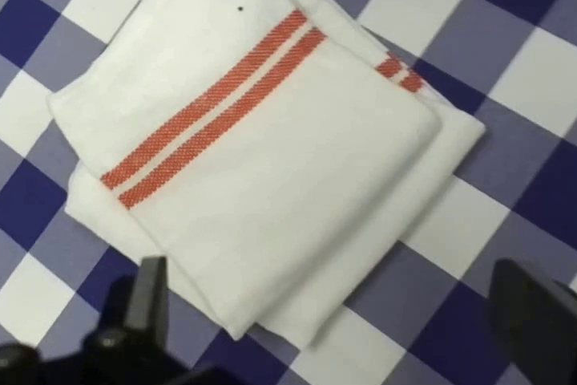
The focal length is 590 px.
The width of the towel seen at 244,135 is 182 millimeters.
The estimated depth of the towel seen at 244,135 from the camera is 332 millimeters.
